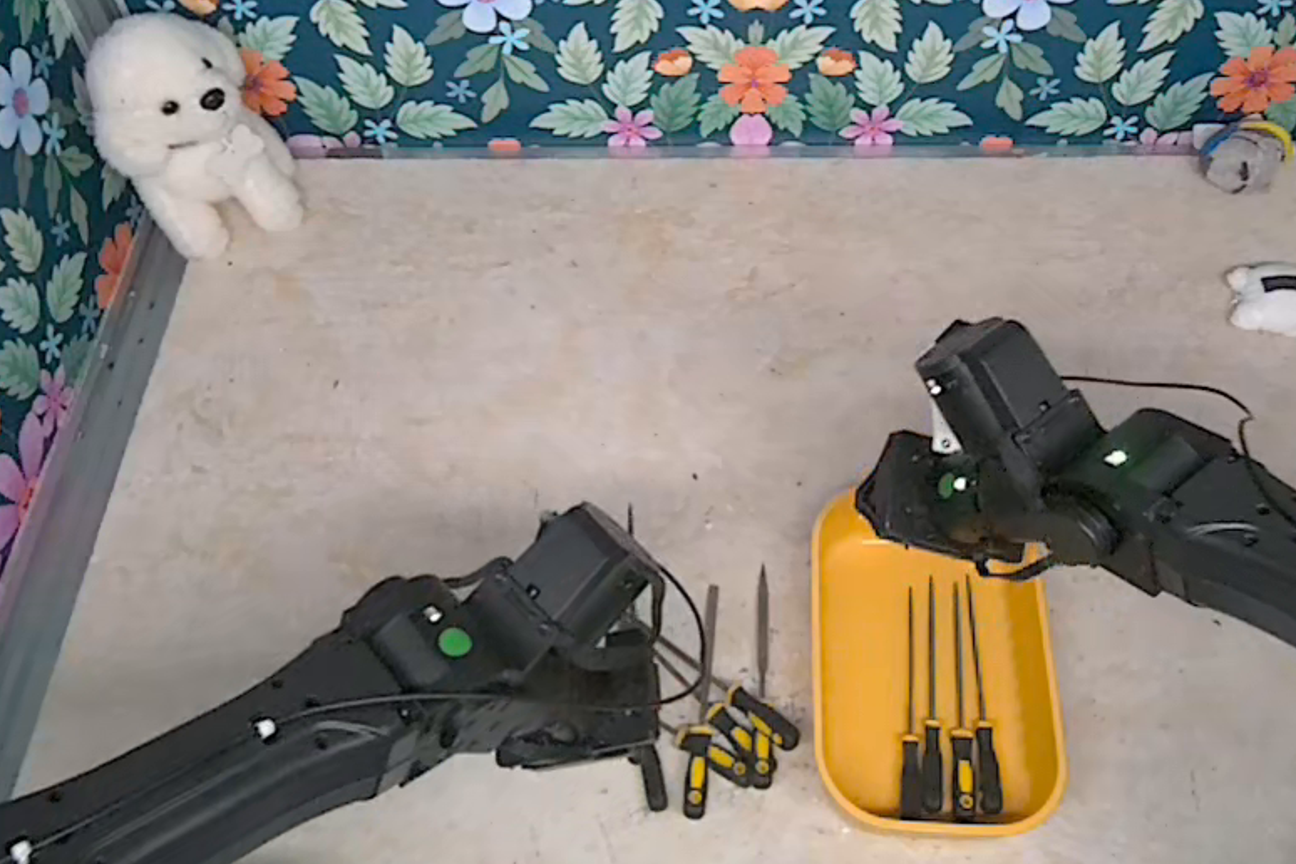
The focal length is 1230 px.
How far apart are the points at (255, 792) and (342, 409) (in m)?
0.577
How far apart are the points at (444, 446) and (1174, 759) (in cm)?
60.5
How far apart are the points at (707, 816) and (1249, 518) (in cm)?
44.3
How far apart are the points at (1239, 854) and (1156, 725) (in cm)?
9.3
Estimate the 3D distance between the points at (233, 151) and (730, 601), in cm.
59.2
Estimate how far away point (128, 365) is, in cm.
110.2
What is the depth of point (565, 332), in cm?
109.9
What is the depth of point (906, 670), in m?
0.895
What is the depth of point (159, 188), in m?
1.102
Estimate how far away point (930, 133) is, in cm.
125.3
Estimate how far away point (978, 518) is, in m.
0.708
